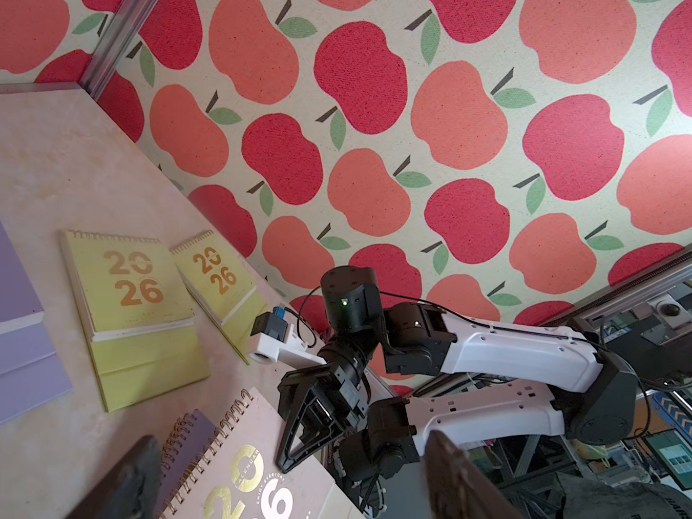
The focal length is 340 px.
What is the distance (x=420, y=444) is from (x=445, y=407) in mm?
66

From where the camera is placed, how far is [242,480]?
0.31m

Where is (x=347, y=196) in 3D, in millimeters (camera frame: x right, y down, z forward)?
(-4, -124, 728)

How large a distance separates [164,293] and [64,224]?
15.2 cm

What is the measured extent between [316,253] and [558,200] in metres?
0.48

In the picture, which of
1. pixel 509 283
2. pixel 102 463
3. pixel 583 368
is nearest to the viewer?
pixel 102 463

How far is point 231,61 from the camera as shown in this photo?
617mm

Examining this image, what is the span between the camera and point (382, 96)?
64.8 centimetres

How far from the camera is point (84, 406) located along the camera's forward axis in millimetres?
307

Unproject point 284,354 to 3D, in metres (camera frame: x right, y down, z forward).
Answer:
(-0.069, 0.094, 0.361)

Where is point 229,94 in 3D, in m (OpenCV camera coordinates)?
(-0.232, -0.305, 0.640)

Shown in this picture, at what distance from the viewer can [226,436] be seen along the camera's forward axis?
32.1 centimetres

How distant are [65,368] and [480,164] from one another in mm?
717

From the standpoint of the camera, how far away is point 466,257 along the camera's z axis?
0.79 metres

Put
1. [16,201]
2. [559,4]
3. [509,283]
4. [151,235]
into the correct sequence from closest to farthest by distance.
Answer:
[16,201] < [151,235] < [559,4] < [509,283]

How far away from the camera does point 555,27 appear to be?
0.61m

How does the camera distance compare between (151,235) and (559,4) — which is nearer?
(151,235)

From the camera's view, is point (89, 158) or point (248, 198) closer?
point (89, 158)

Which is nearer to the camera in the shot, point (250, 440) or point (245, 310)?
point (250, 440)

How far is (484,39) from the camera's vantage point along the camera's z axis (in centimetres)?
61.4

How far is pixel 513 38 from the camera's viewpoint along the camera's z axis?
2.020ft

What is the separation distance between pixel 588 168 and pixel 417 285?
1.198 feet

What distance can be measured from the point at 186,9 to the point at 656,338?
1.07m
